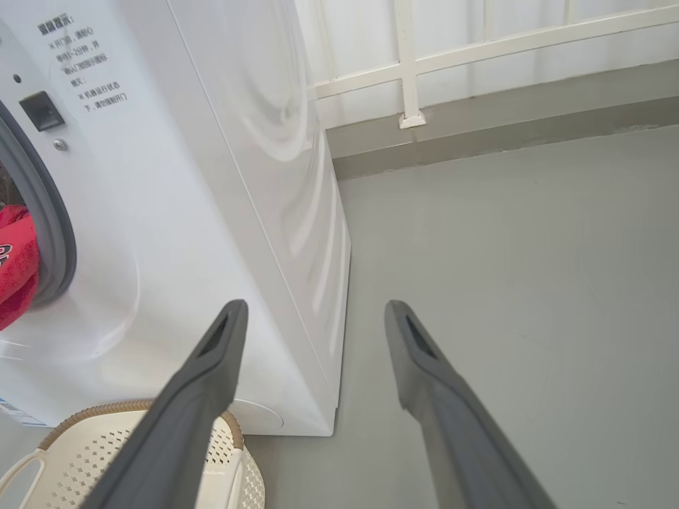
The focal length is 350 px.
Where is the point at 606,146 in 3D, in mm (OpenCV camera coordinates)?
(594, -241, 818)

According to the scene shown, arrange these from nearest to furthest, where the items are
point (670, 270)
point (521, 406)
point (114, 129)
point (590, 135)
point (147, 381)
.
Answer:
point (114, 129)
point (147, 381)
point (521, 406)
point (670, 270)
point (590, 135)

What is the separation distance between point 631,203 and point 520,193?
18.0 centimetres

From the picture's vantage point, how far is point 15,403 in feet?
1.545

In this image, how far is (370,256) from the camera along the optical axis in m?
0.714

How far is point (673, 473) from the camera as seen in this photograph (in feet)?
1.188

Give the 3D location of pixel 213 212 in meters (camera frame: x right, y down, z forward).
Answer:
(-0.084, -0.028, 0.222)

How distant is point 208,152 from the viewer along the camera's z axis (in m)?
0.218

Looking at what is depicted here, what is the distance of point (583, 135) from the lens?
86.9cm

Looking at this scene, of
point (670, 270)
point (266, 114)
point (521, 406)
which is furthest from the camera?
point (670, 270)

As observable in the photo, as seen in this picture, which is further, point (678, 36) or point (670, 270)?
point (678, 36)

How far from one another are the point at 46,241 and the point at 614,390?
62.3cm

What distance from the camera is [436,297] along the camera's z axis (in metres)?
0.602

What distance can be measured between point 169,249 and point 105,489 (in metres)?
0.219

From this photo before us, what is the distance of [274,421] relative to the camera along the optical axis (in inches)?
16.60

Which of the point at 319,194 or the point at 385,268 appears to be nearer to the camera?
the point at 319,194

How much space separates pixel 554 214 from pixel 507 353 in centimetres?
33.2

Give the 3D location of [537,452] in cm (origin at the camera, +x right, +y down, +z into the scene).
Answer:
(21.9, 22.1, 40.3)

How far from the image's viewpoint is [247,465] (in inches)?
13.63

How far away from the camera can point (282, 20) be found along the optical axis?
398mm

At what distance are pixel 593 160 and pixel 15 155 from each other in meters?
0.974

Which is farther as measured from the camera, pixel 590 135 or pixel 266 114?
pixel 590 135

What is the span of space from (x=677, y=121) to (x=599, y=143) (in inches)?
7.24
